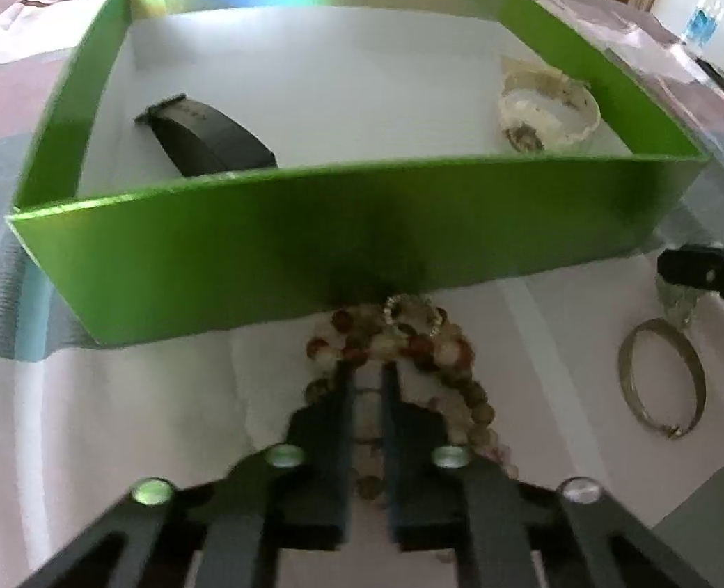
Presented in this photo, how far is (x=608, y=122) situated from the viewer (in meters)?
0.212

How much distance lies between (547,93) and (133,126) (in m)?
0.248

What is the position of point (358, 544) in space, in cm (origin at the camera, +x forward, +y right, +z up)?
(12.0, -0.1, -8.0)

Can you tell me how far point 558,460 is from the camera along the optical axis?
144 millimetres

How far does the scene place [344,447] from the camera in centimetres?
8.8

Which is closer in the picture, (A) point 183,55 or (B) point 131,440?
(B) point 131,440

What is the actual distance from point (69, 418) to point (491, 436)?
0.493 feet

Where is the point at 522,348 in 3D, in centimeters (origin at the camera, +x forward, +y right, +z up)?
(16.9, 6.7, -2.3)

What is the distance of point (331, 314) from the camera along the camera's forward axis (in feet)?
0.528

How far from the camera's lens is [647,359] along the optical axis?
17.5cm

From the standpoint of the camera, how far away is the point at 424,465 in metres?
0.082

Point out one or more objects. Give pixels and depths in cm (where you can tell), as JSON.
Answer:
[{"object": "thin silver bangle", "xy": [661, 377]}, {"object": "black watch", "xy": [207, 140], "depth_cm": 14.9}, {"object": "green box", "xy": [336, 248], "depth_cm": 12.8}]

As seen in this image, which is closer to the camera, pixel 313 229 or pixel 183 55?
pixel 313 229

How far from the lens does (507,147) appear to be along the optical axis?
0.774 ft

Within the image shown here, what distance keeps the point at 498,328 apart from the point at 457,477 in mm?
106

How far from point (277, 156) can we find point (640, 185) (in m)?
0.171

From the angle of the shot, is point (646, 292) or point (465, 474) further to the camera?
point (646, 292)

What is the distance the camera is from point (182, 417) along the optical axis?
0.432 feet
